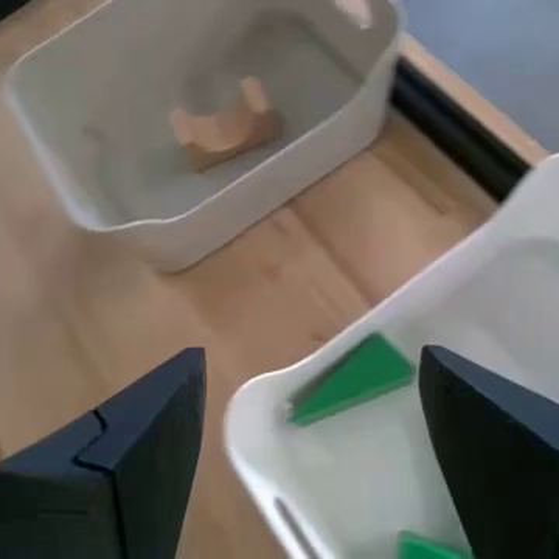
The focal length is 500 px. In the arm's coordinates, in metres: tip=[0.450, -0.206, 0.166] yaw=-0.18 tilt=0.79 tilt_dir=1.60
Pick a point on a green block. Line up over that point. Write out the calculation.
Green block: at (351, 381)
Spot straight below the gripper: (357, 442)
Offset right in the picture: about 0.000 m
Offset up in the picture: about 0.025 m
Picture right, in the arm's axes = (cos(yaw), sin(yaw)) = (cos(-0.18), sin(-0.18)) = (0.984, -0.179)
Picture up, in the arm's axes = (-sin(yaw), cos(yaw)) = (0.179, 0.984)
Move = offset right * picture right + offset up * picture up = 0.000 * (0.984, -0.179) + 0.025 * (0.179, 0.984) = (0.004, 0.025) m
Goal = tip + move = (0.450, -0.206) + (0.004, 0.025) = (0.454, -0.181) m
Length of the move = sqrt(0.004^2 + 0.025^2) = 0.025 m
Lined up already (within 0.02 m)? 0.025 >= 0.02, so no
